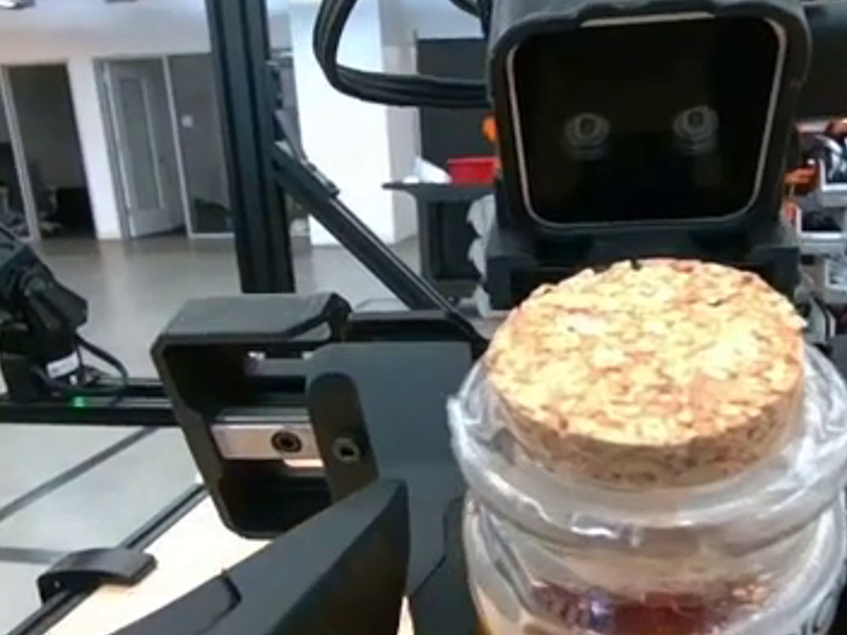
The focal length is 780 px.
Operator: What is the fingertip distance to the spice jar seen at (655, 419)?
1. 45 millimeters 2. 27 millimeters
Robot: 1
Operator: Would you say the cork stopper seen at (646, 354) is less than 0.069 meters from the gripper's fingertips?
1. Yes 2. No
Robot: 1
